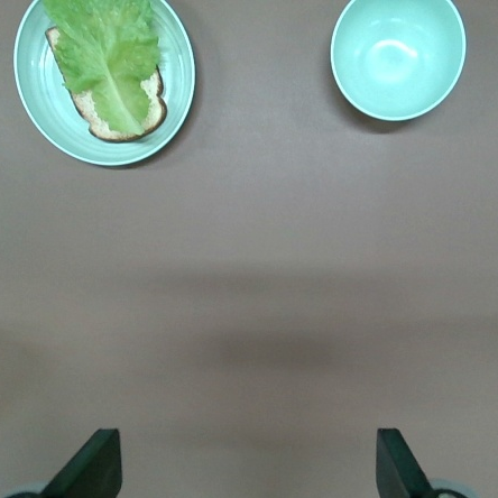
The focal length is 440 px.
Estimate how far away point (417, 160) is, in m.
0.510
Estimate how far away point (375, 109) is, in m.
0.469
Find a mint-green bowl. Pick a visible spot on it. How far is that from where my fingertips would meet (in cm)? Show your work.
Where the fingertips would meet: at (249, 438), depth ≈ 16.4 cm
Mint-green bowl: at (397, 49), depth ≈ 47.5 cm
Forward = object depth - fingertip depth = 47.5 - 16.4 = 31.1 cm
Right of the fingertips ≈ 14.3 cm
Down from the fingertips ≈ -30.9 cm
Straight-line distance = sqrt(forward^2 + right^2 + down^2) = sqrt(31.1^2 + 14.3^2 + (-30.9)^2) = 46.1 cm
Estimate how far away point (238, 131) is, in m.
0.510
